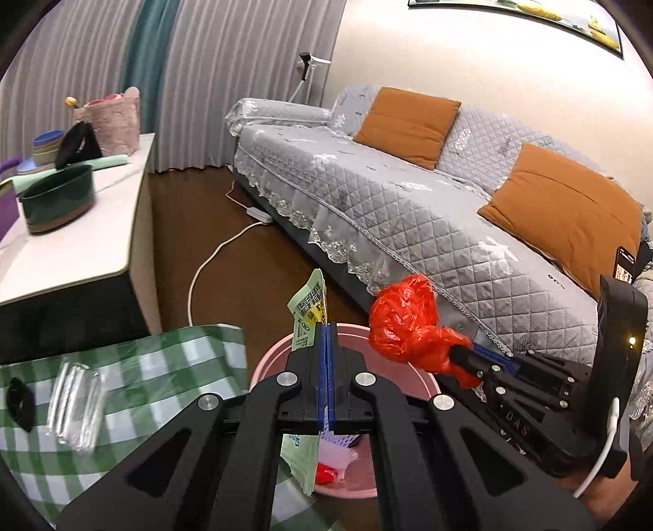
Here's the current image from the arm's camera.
the pink bin seen at (269, 364) distance to camera (meters): 0.30
the green checked tablecloth seen at (135, 376) distance to camera (meters): 0.19
point (404, 475) distance to camera (meters): 0.04
point (458, 119) distance to camera (meters): 0.95
